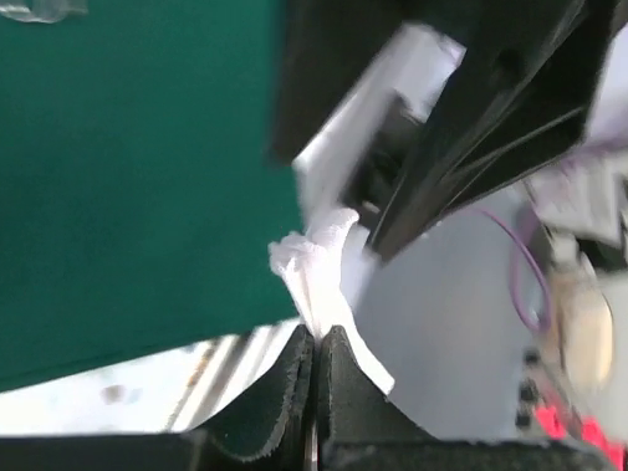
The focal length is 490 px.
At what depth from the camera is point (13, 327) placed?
271 millimetres

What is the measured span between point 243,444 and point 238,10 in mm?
442

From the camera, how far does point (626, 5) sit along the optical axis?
110mm

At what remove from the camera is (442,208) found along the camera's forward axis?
0.160 meters

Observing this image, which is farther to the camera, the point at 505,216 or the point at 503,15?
the point at 505,216

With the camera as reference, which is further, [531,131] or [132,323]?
[132,323]

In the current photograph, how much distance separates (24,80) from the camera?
0.982ft

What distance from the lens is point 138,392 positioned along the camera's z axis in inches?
12.52

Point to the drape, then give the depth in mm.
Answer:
(107, 172), 326 mm

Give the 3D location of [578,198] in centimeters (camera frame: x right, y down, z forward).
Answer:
(57.0, -8.1, 100.2)

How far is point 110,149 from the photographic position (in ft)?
1.083

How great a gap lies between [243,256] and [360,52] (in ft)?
0.781

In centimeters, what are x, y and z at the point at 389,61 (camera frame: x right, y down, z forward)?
(9.8, -22.4, 62.5)

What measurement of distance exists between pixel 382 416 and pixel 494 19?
0.090 metres

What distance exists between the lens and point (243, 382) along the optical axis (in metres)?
0.378

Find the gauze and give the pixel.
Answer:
(315, 274)

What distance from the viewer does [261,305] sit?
0.399 m

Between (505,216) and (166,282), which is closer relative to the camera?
(166,282)

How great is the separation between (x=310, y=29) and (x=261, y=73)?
0.972 feet
